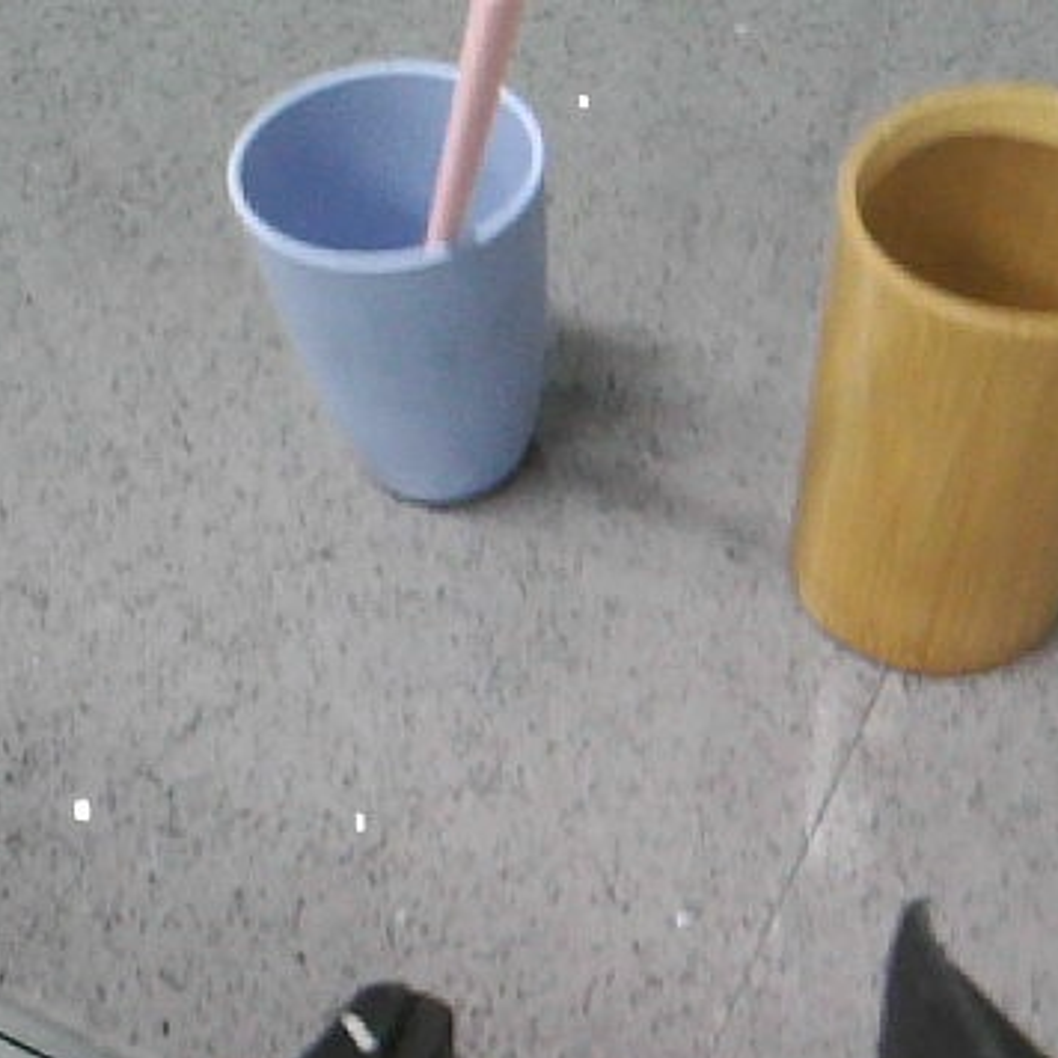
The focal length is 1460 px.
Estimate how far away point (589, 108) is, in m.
0.541
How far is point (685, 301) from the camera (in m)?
0.486
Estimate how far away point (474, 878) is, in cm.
37.4
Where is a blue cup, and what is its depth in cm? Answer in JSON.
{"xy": [417, 340], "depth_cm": 36.5}
